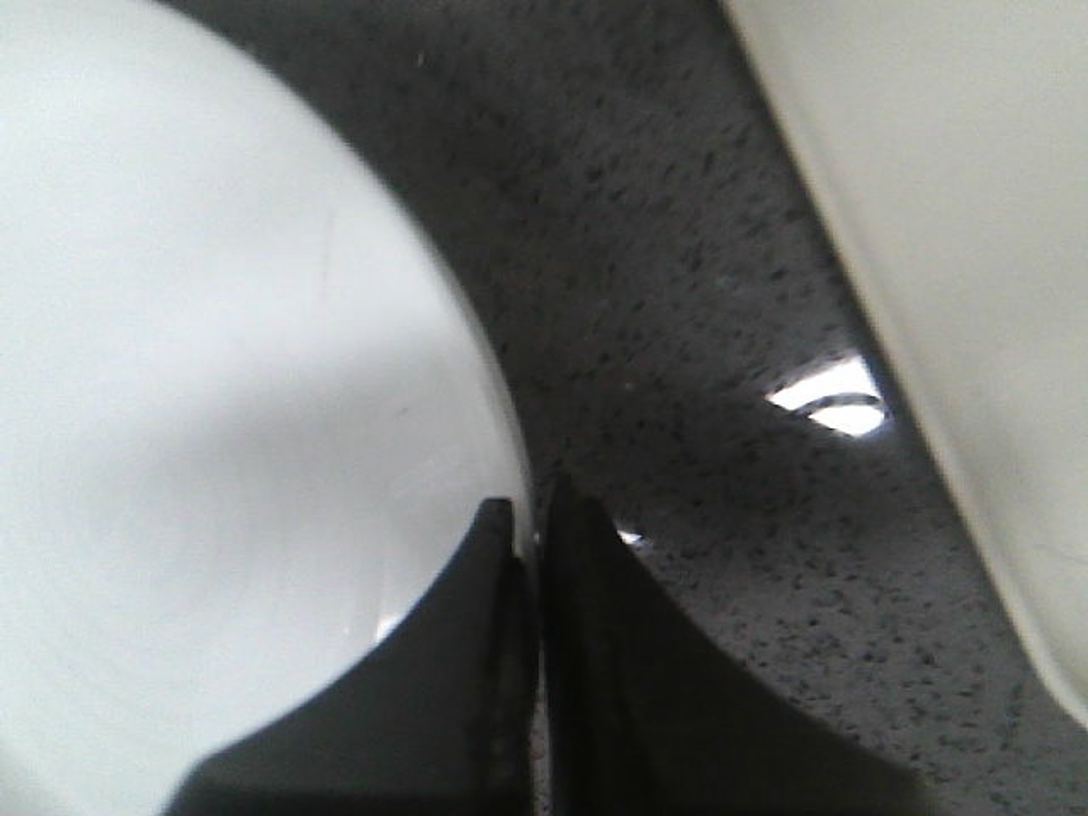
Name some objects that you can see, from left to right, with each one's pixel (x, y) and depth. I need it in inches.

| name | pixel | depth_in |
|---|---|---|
| white plate | [250, 415] | 6.1 |
| white plate | [940, 147] | 5.8 |

